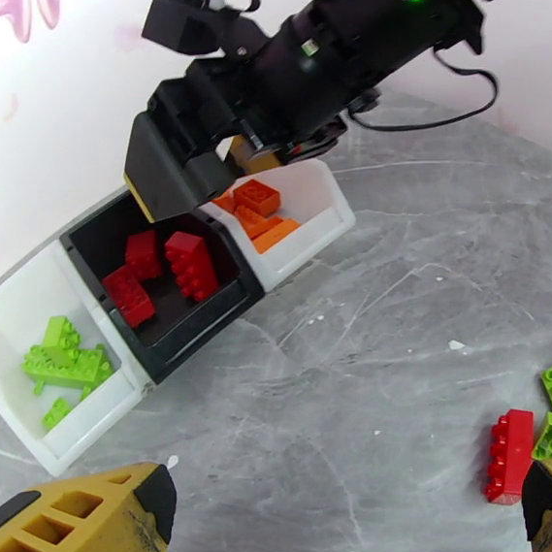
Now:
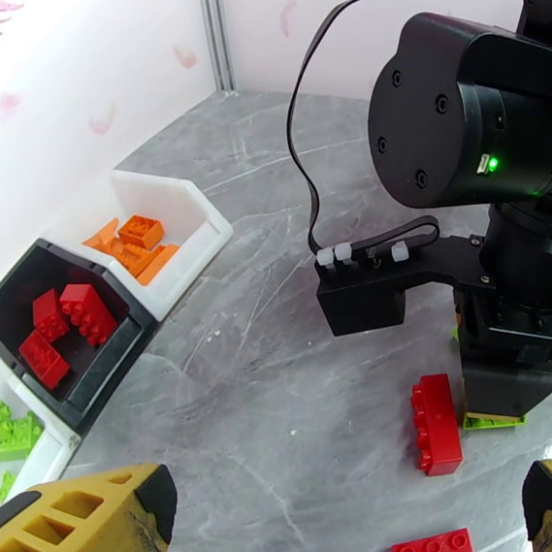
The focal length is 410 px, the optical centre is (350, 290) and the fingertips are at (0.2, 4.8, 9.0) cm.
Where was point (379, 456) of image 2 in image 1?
[451, 474]
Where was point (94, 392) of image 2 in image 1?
[183, 345]
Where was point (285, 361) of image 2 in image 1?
[383, 362]
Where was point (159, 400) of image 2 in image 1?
[247, 368]
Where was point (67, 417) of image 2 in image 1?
[148, 363]
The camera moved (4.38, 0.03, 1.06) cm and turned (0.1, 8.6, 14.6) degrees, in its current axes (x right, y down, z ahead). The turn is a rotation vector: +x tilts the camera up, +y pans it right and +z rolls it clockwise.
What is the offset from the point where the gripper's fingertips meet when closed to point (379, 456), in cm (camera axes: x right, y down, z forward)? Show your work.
Match in image 1: (451, 474)
Lens distortion: too large to triangulate
Depth by eye ≈ 26.5 cm
Right of the camera ≈ 1.9 cm
Down from the camera ≈ 11.5 cm
Offset = (right, down, depth) - fingertips = (1.9, 11.5, 26.5) - (0.2, 4.8, 9.0) = (1.7, 6.7, 17.5) cm
Between the fingers? no
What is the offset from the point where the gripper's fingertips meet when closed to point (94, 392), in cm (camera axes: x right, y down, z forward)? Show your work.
Match in image 1: (183, 345)
Lens distortion: too large to triangulate
Depth by eye ≈ 26.3 cm
Right of the camera ≈ -20.1 cm
Down from the camera ≈ 8.0 cm
Offset = (right, down, depth) - fingertips = (-20.1, 8.0, 26.3) - (0.2, 4.8, 9.0) = (-20.3, 3.2, 17.3) cm
Between the fingers? no
